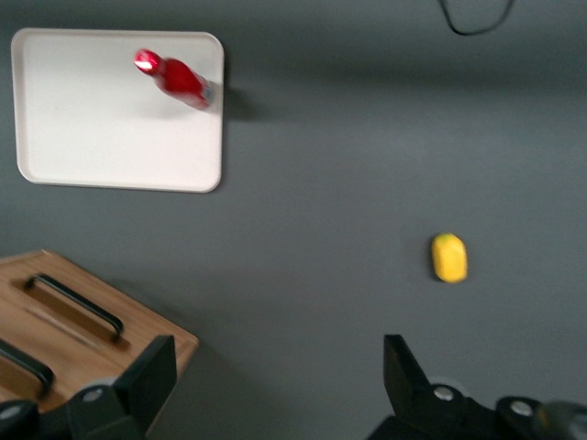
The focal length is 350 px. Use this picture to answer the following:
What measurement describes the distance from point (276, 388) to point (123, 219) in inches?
16.69

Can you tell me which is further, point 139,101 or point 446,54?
point 139,101

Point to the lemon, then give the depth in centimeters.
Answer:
[448,257], 56.7 centimeters

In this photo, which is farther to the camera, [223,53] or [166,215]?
[166,215]

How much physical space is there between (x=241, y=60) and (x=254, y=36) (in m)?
0.045

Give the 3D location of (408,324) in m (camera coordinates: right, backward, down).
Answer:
(0.198, -0.631, 0.186)

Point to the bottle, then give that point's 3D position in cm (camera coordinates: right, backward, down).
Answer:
[179, 79], at (-16.1, -47.7, -19.2)

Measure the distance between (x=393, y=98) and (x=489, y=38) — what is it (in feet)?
0.583

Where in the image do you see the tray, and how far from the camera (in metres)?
(93, 127), 0.627 metres

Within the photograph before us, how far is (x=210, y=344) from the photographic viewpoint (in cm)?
66.2

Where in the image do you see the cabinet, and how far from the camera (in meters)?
(83, 321), 0.530 meters

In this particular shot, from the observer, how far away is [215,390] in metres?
0.673

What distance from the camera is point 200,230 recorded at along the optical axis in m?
0.636

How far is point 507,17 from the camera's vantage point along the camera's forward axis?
559 millimetres

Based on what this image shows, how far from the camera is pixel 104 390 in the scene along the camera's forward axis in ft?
0.327

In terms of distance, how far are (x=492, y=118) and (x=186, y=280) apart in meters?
0.599

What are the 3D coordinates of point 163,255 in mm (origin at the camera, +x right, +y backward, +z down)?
(-246, -647, 64)

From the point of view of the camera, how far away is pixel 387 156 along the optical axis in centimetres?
59.8

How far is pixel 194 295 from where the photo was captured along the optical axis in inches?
25.67

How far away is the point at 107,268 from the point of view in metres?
0.658
